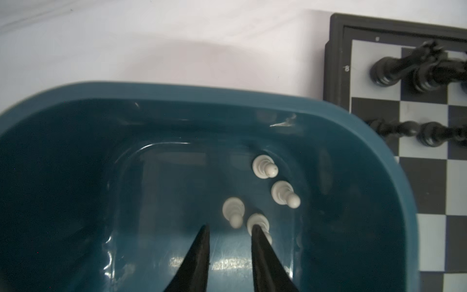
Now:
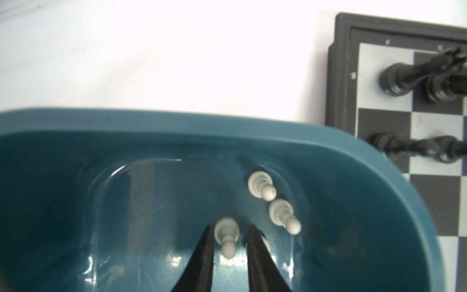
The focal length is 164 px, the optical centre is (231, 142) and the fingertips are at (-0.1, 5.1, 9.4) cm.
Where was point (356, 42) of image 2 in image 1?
[349, 39]
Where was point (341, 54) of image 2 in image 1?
[335, 49]
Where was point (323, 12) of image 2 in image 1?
[319, 13]
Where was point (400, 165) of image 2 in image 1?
[391, 147]
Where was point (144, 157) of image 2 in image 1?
[160, 140]
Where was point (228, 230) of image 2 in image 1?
[234, 206]
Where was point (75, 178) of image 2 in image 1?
[103, 156]
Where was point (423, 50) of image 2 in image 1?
[410, 46]
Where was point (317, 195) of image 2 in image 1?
[314, 174]
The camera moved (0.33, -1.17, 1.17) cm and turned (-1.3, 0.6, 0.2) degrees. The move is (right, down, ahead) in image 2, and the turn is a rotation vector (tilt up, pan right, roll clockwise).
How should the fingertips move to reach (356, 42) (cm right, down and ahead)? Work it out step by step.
Same point in image 1: (349, 39)
Lens distortion: small
With the camera's turn undone = (349, 39) rotated by (1.3, -0.6, -0.2) degrees = (348, 34)
Shift in x = 348 - 356 = -8 px, too small to triangulate
Estimated depth ≈ 9.8 cm
Right of the camera ≈ 7.5 cm
Down from the camera ≈ -5.6 cm
Offset = (right, down, depth) - fingertips = (7.5, -5.6, 9.8) - (-0.1, 5.1, 9.4) = (7.6, -10.7, 0.4) cm
Is that point where the fingertips would close? no
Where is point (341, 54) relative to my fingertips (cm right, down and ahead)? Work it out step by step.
Same point in image 1: (335, 49)
Lens distortion: small, but non-square pixels can throw off triangulation
Estimated depth ≈ 9.6 cm
Right of the camera ≈ 6.5 cm
Down from the camera ≈ -4.8 cm
Offset = (right, down, depth) - fingertips = (6.5, -4.8, 9.6) - (-0.1, 5.1, 9.4) = (6.6, -9.9, 0.2) cm
Is that point where the fingertips would close? no
